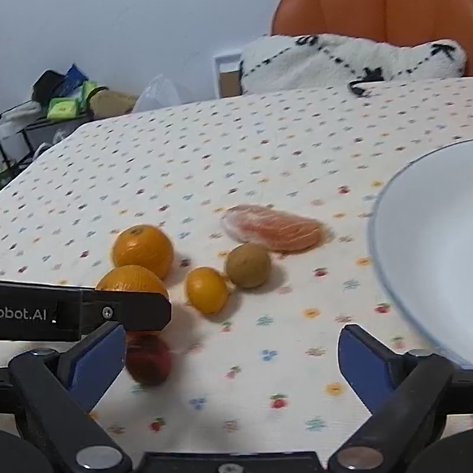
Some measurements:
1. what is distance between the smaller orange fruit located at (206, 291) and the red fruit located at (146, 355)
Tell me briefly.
About 4.9 centimetres apart.
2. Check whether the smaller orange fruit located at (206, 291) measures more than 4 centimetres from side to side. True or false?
false
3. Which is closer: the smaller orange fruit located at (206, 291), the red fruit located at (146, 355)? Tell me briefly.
The red fruit is closer to the camera.
